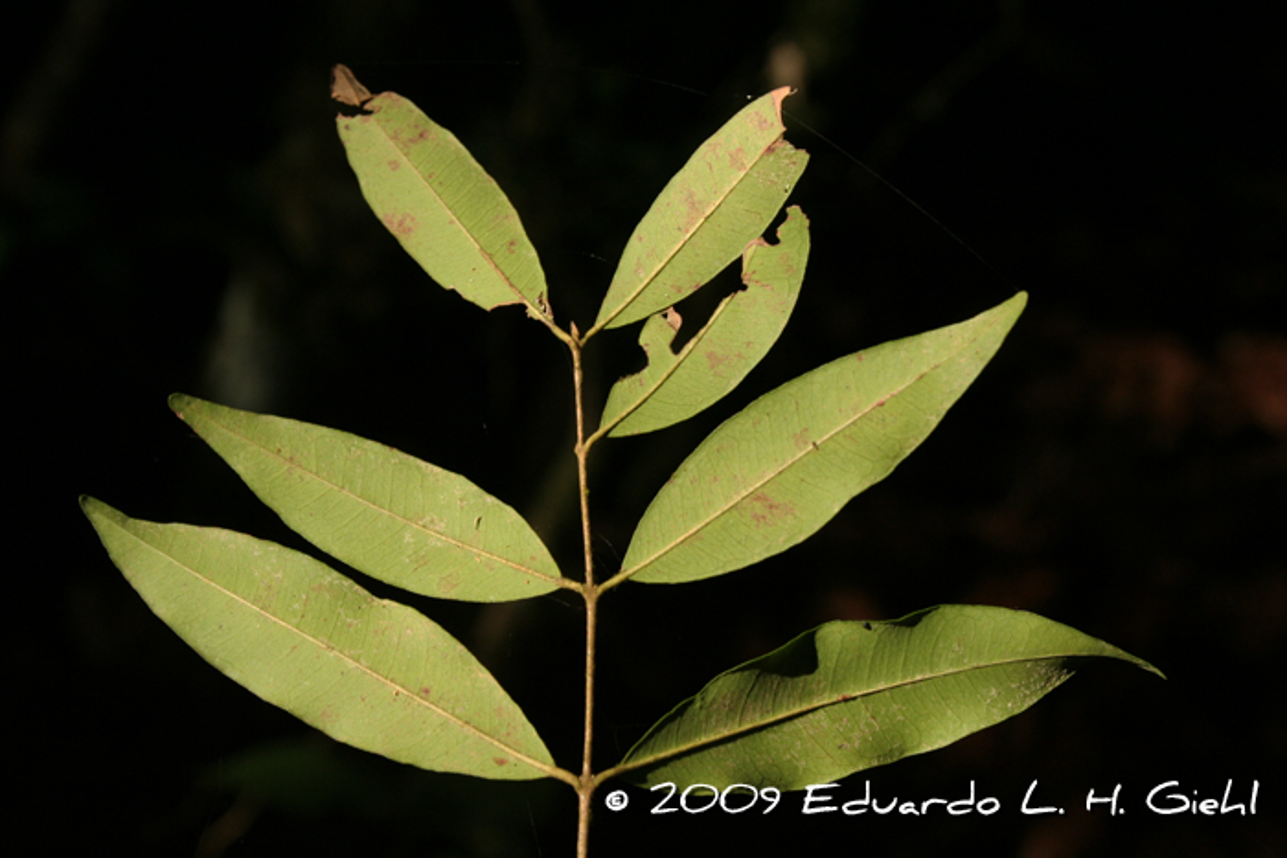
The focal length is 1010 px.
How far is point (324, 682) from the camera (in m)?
0.151
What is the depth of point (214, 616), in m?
0.152
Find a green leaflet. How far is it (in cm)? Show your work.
Pixel: (863, 697)
Opposite edges: (613, 770), (1153, 667)
Size in pixels = √((1153 - 613)² + (770 - 667)²) = 550 px
Physical size ≈ 8.0 cm
Distance = focal length × physical size / size in pixels = 1010 × 8.0 / 550 = 14.7 cm
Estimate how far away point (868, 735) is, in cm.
14.7
